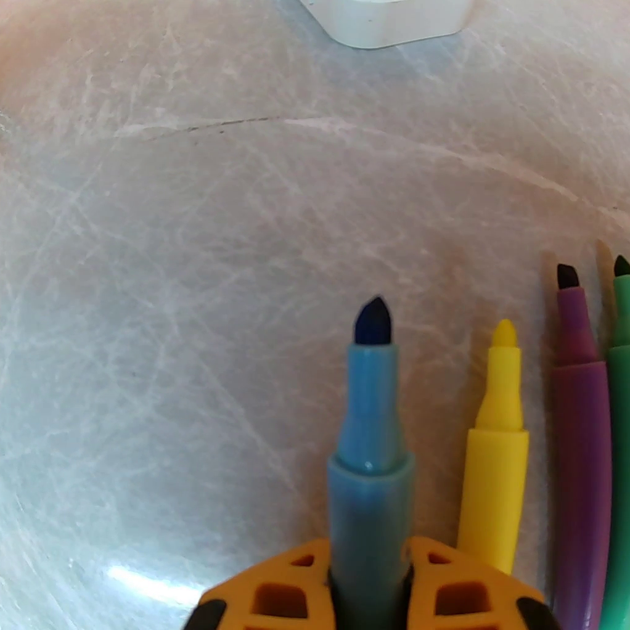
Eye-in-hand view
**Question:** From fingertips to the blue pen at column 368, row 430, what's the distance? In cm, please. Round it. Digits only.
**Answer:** 5

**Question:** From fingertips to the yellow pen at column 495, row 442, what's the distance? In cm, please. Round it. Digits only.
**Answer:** 4

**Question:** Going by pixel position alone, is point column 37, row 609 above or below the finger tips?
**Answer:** below

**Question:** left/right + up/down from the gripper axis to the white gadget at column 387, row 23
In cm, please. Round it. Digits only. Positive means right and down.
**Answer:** 1, -13

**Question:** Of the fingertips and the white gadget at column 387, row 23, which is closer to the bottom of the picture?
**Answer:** the fingertips

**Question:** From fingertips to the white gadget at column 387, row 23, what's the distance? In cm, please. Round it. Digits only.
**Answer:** 15

